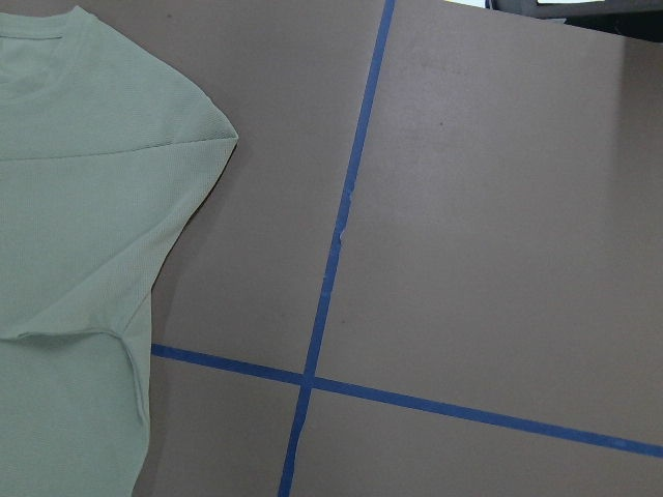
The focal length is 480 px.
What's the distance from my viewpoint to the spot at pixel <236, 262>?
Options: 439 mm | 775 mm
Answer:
439 mm
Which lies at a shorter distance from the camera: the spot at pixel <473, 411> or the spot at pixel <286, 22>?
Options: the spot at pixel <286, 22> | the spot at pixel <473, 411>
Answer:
the spot at pixel <473, 411>
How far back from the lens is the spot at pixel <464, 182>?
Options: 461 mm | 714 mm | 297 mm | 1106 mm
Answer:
461 mm
